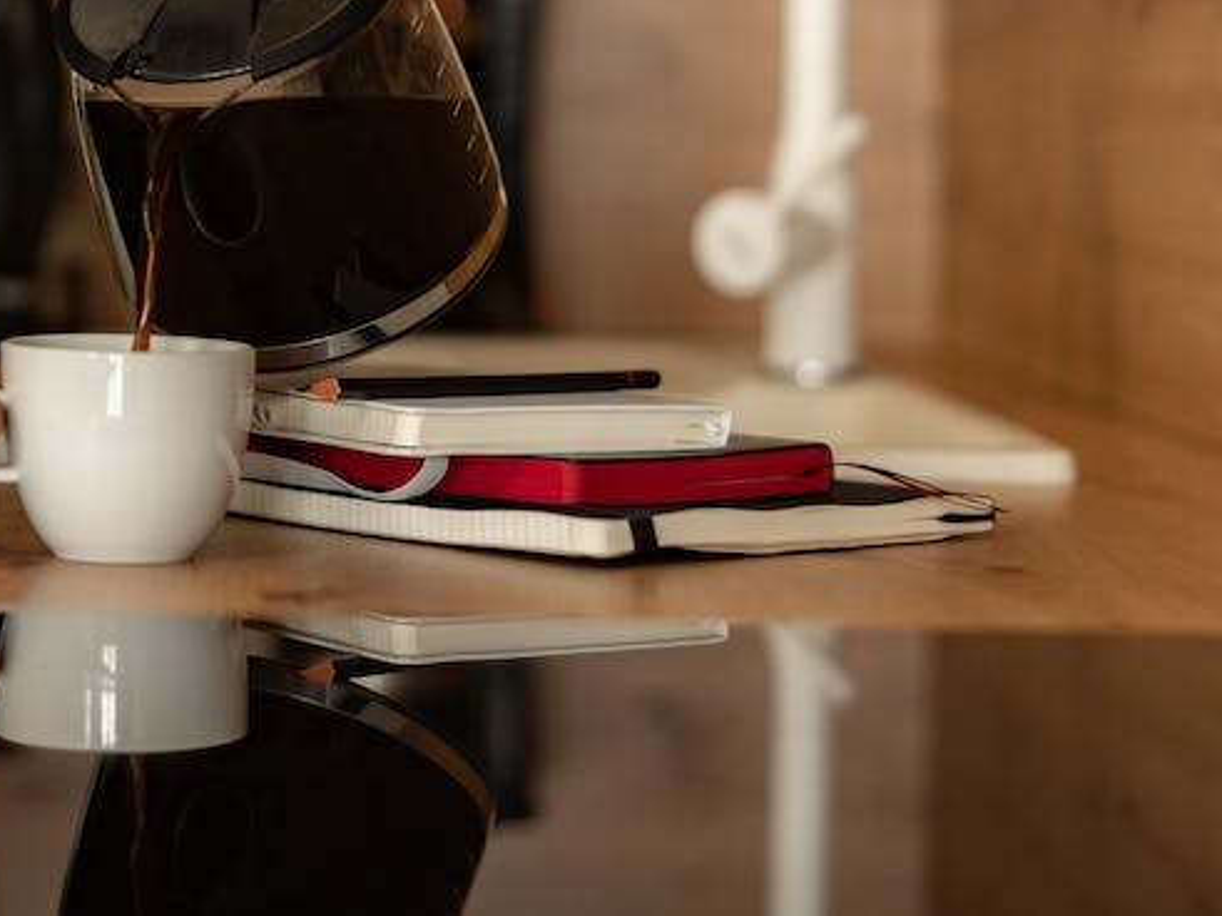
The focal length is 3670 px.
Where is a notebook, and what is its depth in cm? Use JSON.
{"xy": [648, 523], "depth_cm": 115.1}
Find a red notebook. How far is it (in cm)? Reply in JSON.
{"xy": [553, 474], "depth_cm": 115.8}
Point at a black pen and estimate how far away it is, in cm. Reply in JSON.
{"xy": [494, 382], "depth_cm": 122.0}
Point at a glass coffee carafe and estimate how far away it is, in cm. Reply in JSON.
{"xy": [277, 118], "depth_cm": 116.7}
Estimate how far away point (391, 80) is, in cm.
117.8
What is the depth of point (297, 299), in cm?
122.0
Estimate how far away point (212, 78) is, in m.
1.114
